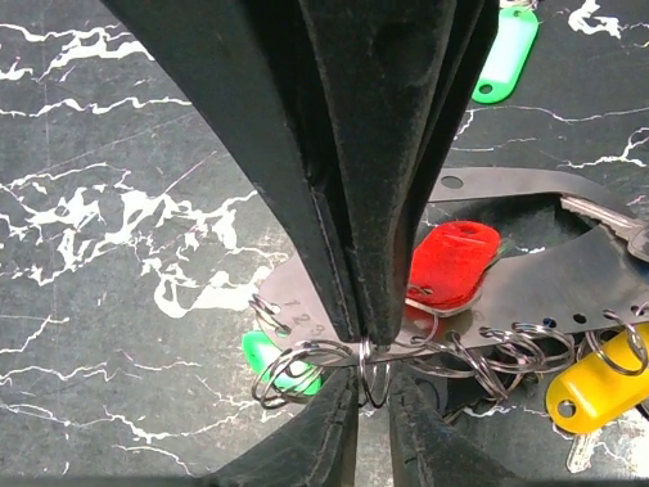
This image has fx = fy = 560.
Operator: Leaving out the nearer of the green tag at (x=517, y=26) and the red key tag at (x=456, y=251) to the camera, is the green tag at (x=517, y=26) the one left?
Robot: Yes
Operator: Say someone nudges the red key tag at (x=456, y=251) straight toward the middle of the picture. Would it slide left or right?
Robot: Left
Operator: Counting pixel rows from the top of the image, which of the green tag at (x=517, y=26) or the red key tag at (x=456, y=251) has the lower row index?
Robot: The green tag
